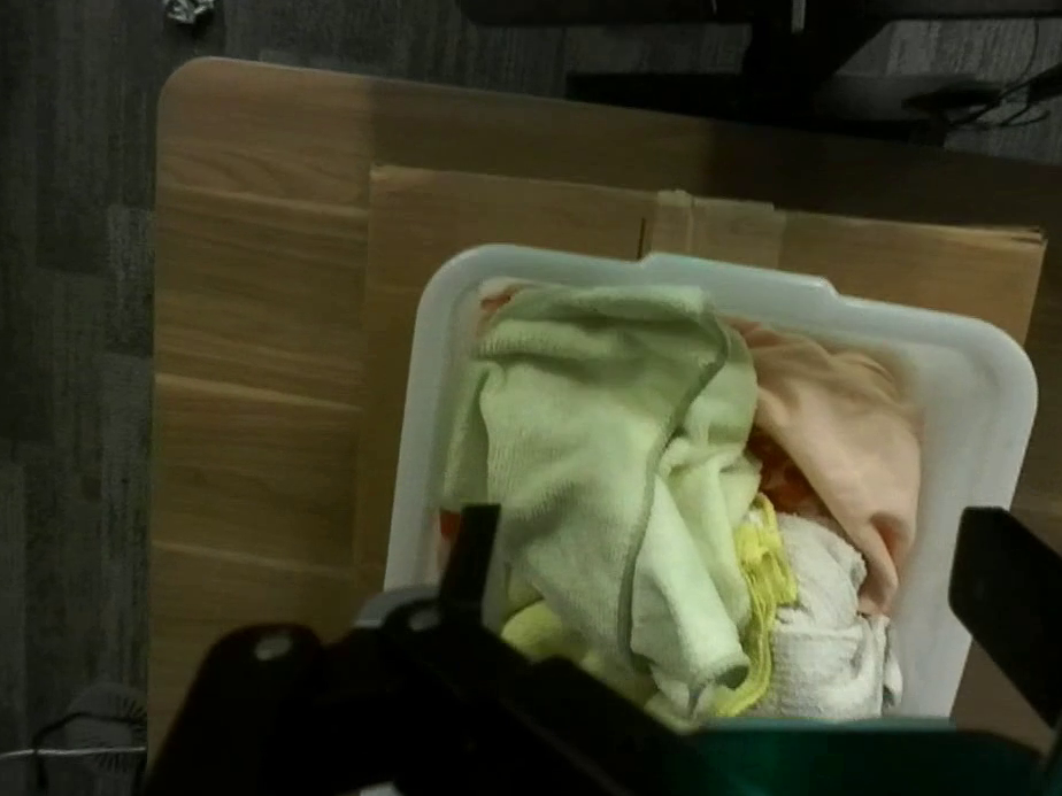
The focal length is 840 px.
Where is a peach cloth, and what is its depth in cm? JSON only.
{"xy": [838, 415], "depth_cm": 39.5}
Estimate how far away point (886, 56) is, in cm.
133.8
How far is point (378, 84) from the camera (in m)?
0.69
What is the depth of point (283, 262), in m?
0.73
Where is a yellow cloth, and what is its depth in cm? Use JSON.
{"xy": [537, 633], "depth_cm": 42.1}
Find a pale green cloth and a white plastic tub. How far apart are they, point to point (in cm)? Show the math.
Pale green cloth: at (602, 415), depth ≈ 37.9 cm
White plastic tub: at (970, 375), depth ≈ 37.6 cm
Gap in the image plane ≈ 16.5 cm
Depth gap = 37.9 - 37.6 = 0.3 cm
Distance = sqrt(gap in the image plane^2 + depth gap^2) = sqrt(16.5^2 + 0.3^2) = 16.5 cm
